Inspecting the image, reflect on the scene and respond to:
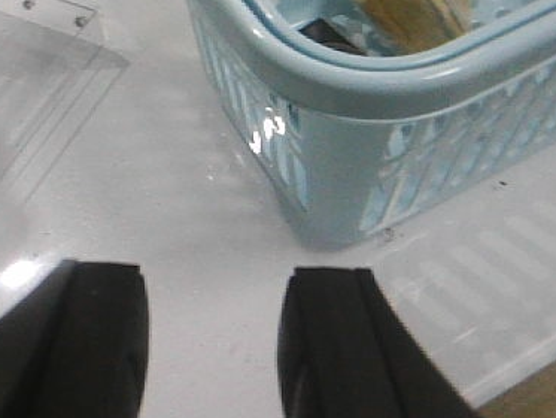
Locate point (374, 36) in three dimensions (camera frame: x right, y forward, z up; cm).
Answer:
(6.6, 49.8, 11.7)

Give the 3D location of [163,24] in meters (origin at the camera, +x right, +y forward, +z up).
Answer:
(-0.082, 0.514, 0.133)

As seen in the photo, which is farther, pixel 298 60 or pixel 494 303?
pixel 494 303

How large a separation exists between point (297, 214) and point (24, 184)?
0.172m

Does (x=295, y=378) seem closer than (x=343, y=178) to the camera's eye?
Yes

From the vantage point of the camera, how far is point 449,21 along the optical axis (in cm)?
43.9

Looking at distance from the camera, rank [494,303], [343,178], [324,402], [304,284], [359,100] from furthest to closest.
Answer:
1. [494,303]
2. [343,178]
3. [359,100]
4. [304,284]
5. [324,402]

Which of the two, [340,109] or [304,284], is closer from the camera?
[304,284]

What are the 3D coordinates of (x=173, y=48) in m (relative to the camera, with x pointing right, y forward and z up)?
(-0.073, 0.503, 0.112)

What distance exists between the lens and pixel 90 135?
0.467 metres

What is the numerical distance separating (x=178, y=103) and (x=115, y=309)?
38.8 centimetres

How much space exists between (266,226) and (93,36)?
0.198 m

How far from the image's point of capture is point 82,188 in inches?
17.55

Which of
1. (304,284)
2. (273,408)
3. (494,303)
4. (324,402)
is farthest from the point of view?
(494,303)

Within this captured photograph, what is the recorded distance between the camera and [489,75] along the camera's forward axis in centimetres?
25.7

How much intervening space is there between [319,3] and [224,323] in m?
0.233

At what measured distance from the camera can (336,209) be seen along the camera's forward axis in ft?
1.220

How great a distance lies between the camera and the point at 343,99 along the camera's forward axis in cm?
24.7

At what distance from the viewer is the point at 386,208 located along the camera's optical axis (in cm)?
38.7

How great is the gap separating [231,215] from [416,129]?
154mm

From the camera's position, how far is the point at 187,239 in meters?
0.427

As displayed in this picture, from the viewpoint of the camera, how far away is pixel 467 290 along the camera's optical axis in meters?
0.411

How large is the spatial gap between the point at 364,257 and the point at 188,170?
0.120m
